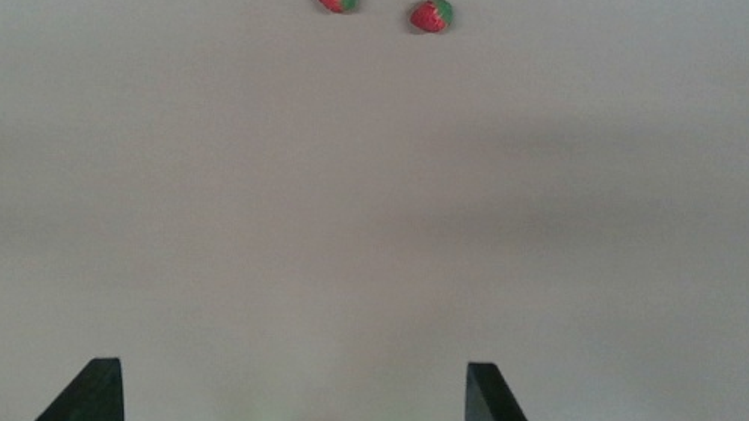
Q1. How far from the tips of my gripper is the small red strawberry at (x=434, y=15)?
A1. About 17.2 inches.

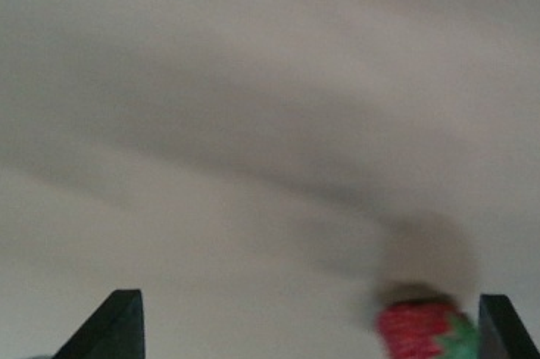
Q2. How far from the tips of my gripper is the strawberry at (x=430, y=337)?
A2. About 2.1 inches.

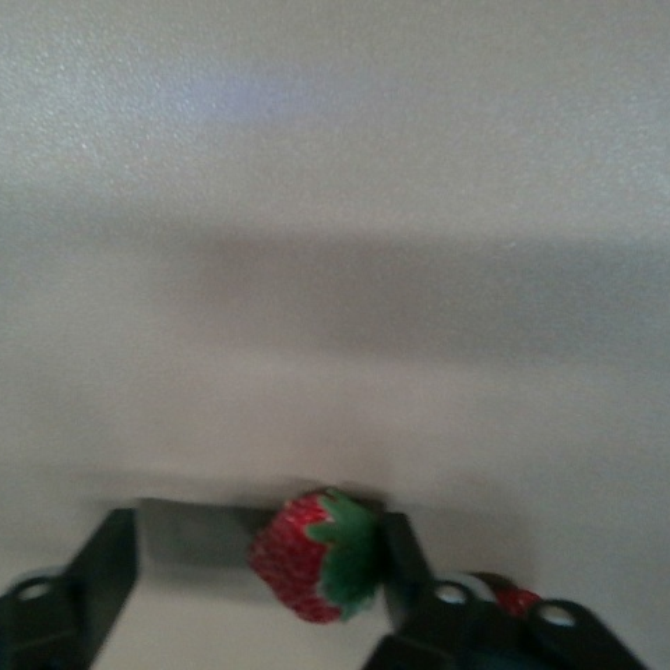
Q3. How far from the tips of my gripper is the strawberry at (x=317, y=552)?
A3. About 1.3 inches.

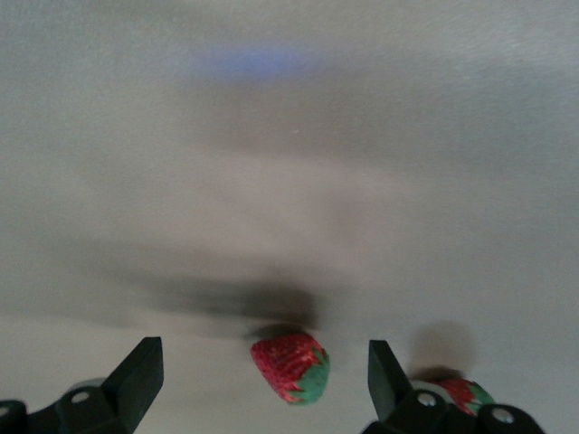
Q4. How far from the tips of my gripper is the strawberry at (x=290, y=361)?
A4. About 0.5 inches.

